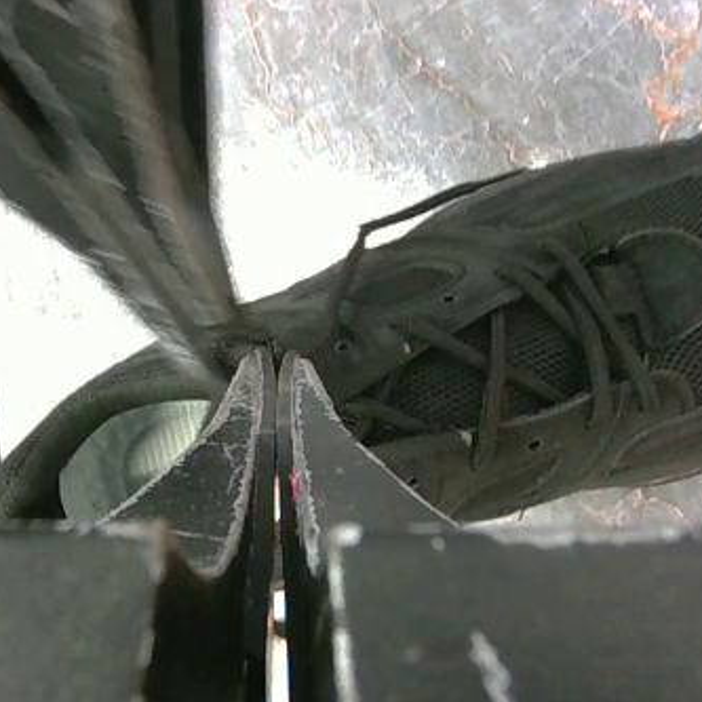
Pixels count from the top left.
Determine if the end effector, advanced 0.09 m along its pointing direction, would still be short of the shoe @ (629, 317).
nope
Please report the left/right offset of the shoe @ (629, 317) from the gripper. Tell me briefly.
Maybe 0.087 m to the right.
